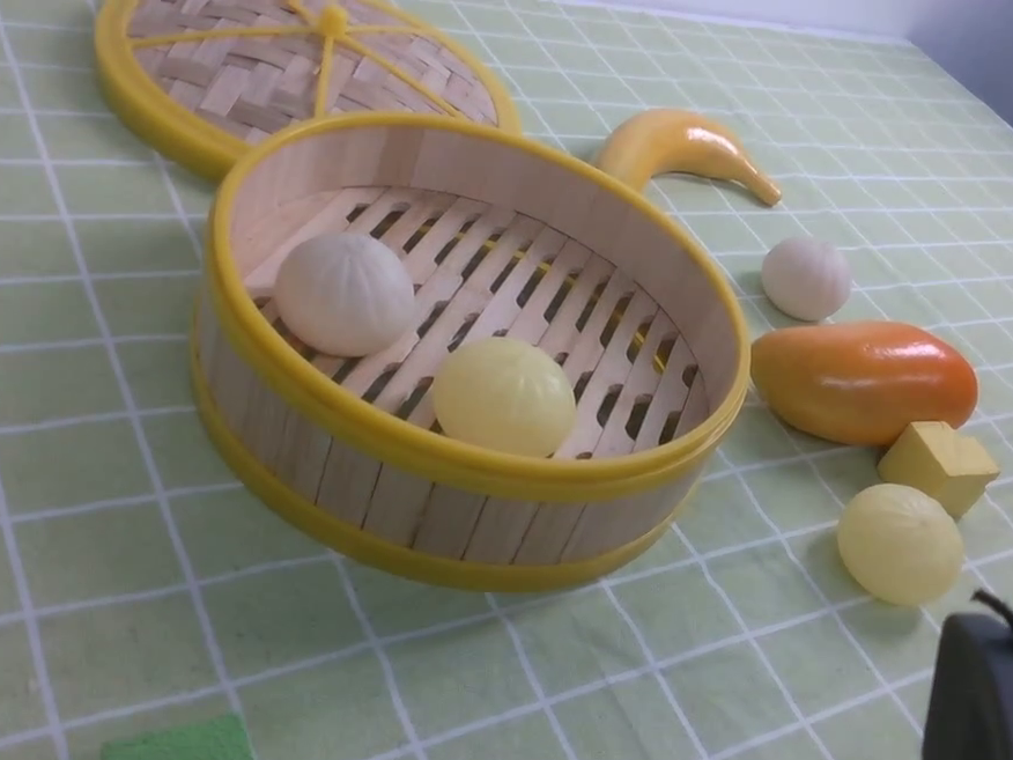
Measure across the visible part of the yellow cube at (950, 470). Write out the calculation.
True size ≈ 4.8 cm
Opposite edges: (896, 441), (984, 489)
Apparent size = √((984 − 896)² + (489 − 441)²) = 100 px
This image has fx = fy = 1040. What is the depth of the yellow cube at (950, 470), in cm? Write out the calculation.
Depth = focal length × true size ÷ apparent size = 1040 × 4.8 ÷ 100 = 49.9 cm
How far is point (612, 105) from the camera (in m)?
0.743
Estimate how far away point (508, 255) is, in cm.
49.3
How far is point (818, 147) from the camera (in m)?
0.827
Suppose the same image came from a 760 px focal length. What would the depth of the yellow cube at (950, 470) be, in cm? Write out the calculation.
Depth = focal length × true size ÷ apparent size = 760 × 4.8 ÷ 100 = 36.5 cm
